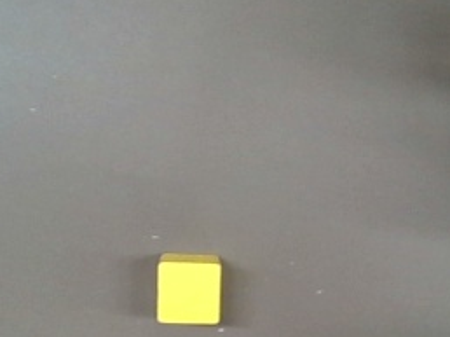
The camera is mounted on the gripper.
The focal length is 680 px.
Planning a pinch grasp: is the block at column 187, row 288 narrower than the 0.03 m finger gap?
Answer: nope
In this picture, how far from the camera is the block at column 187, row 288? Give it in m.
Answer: ~0.539 m
